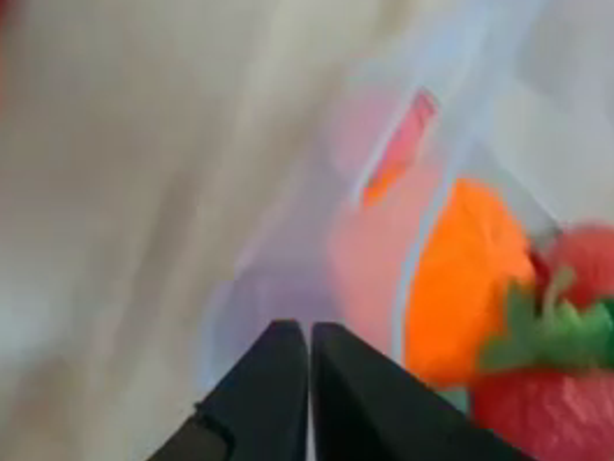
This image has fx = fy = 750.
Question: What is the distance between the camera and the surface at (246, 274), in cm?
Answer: 18cm.

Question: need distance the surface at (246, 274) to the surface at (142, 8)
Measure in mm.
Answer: 70mm.

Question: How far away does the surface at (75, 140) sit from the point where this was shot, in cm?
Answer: 16cm.

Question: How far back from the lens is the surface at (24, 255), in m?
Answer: 0.15m.

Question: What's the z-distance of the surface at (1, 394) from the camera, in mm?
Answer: 146mm.

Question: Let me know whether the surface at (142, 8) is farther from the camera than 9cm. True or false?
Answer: True.

